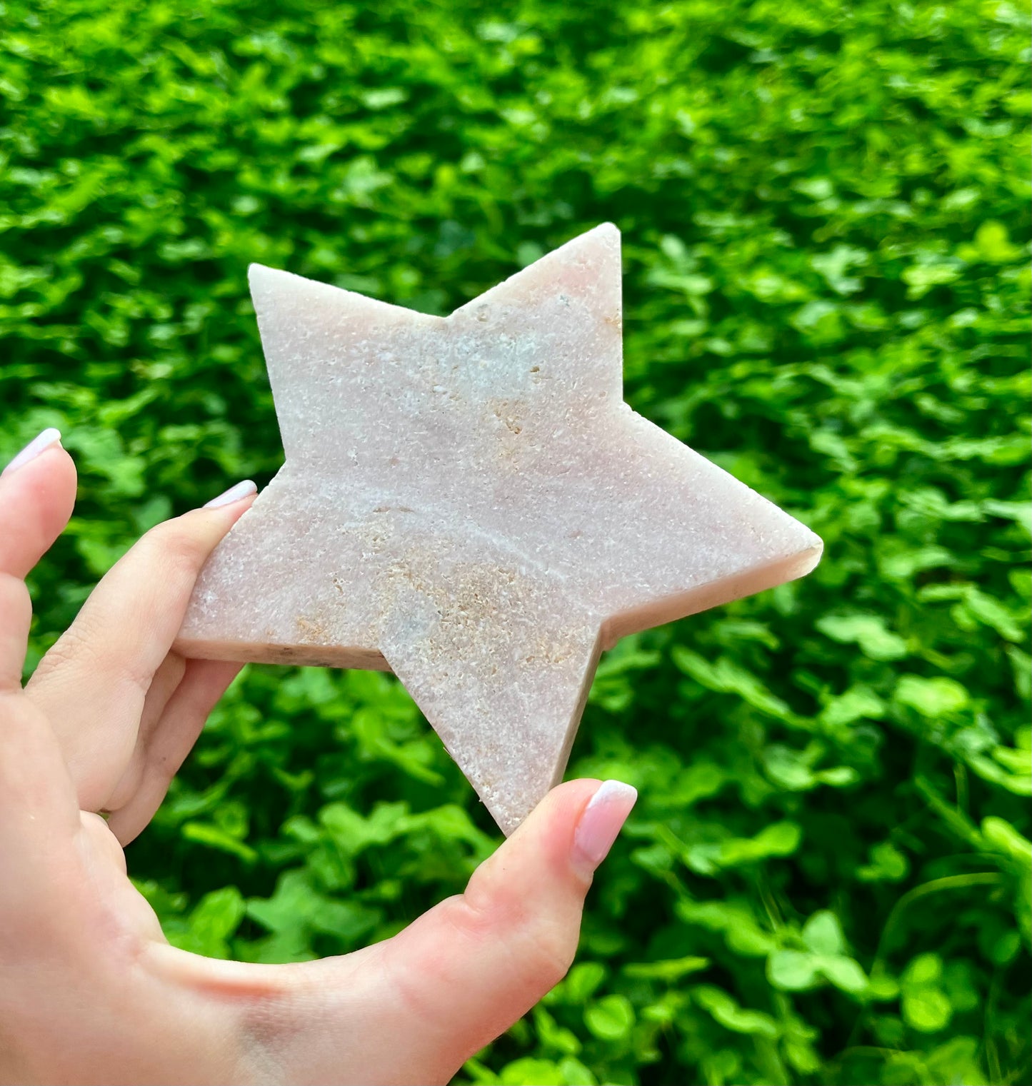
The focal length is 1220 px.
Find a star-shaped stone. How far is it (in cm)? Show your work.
Pixel: (478, 512)
Opposite edges: (283, 473), (804, 572)
Span in the image = √((804 - 283)² + (572 - 473)²) = 530 px
True span ≈ 9.3 cm
Distance from the camera = focal length · true span / span in the image = 1220 · 9.3 / 530 = 21.4 cm
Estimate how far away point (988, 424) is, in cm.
28.7
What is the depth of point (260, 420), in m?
0.298
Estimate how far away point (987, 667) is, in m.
0.249
